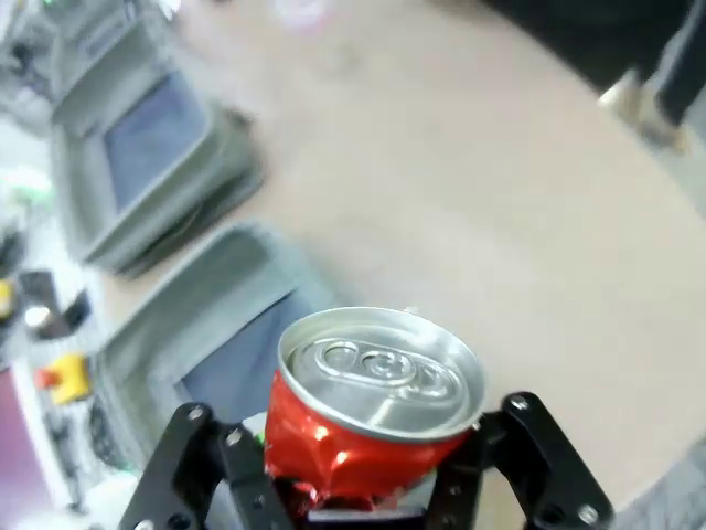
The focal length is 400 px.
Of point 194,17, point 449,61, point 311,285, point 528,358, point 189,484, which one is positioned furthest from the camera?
point 194,17

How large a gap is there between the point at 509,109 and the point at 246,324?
335 mm

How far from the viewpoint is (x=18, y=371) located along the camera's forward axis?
0.57 m

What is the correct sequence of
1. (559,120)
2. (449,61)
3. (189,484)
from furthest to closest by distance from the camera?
1. (449,61)
2. (559,120)
3. (189,484)

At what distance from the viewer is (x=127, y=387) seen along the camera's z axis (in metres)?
0.32

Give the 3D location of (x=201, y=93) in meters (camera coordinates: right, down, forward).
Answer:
(-0.146, -0.172, 0.337)

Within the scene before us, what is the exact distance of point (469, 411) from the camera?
0.11m

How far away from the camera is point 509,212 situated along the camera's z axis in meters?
0.34

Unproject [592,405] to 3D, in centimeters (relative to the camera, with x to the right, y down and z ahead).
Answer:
(19.7, 10.9, 27.8)

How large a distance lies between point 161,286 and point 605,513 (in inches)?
12.69

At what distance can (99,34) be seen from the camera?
609mm

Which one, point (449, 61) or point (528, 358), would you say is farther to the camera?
point (449, 61)

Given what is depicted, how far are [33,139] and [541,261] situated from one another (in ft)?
3.34

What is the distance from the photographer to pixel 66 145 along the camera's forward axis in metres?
0.43

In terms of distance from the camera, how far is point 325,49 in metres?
0.44

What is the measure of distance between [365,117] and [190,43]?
35.7 centimetres

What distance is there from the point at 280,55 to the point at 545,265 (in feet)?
1.32

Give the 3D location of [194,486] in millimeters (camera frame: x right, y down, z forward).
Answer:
(-46, 61, 98)

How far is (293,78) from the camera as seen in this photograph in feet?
1.44

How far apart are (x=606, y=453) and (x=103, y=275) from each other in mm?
567

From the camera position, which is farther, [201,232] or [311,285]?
[201,232]

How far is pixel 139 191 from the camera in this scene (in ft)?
1.46

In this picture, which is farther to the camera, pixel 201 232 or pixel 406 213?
pixel 201 232
